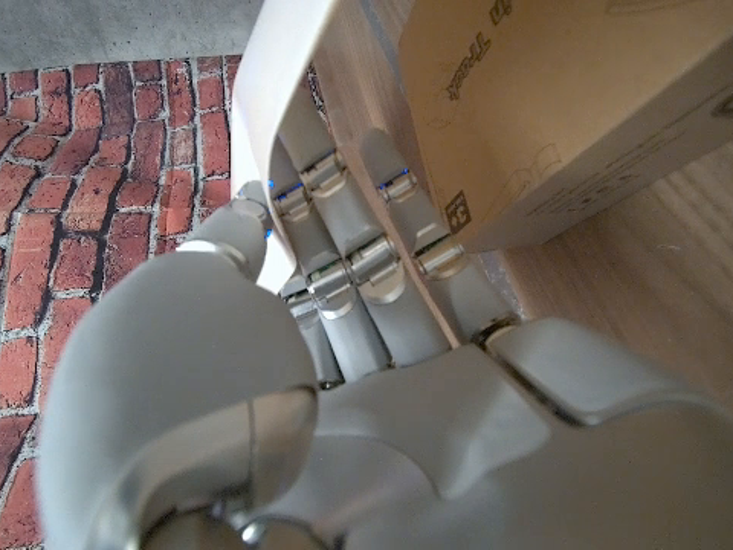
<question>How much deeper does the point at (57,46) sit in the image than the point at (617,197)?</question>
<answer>0.575 m</answer>
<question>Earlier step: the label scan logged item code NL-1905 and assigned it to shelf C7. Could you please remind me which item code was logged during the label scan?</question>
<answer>Item code NL-1905</answer>
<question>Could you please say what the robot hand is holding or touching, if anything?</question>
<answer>It is holding a thin, smooth white object with a curved edge.</answer>
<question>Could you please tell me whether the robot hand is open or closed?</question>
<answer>The robot hand is partly closed.</answer>
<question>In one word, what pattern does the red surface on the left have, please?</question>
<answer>Brick</answer>
